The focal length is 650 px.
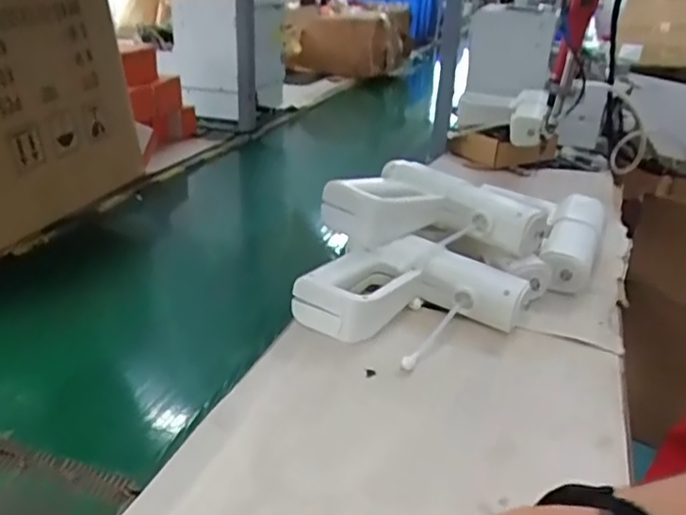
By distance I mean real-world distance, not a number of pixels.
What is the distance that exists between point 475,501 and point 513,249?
34.7 centimetres

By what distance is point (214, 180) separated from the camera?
142.9cm

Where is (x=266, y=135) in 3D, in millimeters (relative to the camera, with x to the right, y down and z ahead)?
(-180, -286, 1524)

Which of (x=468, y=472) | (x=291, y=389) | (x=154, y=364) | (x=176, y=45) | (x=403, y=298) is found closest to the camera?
(x=468, y=472)

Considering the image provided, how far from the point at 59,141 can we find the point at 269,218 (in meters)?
0.838

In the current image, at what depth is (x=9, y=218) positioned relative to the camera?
74.3 centimetres

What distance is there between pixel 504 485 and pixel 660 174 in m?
1.169

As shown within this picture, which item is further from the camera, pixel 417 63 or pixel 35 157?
pixel 417 63

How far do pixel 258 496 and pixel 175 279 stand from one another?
119.4 cm

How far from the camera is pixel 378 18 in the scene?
1.937 meters

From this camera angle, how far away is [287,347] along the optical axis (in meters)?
0.654

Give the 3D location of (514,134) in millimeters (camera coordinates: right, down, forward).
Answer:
(312, -223, 1181)

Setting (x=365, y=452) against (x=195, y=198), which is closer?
(x=365, y=452)

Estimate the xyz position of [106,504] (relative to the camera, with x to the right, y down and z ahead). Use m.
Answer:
(-0.175, 0.182, 0.481)

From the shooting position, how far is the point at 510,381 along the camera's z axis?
64.7 cm

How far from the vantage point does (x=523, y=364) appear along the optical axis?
2.193ft

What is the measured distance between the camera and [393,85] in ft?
6.643

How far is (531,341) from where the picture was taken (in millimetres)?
706

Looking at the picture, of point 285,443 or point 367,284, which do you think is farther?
point 367,284

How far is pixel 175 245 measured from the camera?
1.541 metres

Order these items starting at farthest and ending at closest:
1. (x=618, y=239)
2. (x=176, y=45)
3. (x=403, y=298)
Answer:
(x=176, y=45) → (x=618, y=239) → (x=403, y=298)

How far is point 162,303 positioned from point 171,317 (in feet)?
0.161

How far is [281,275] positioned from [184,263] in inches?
10.15
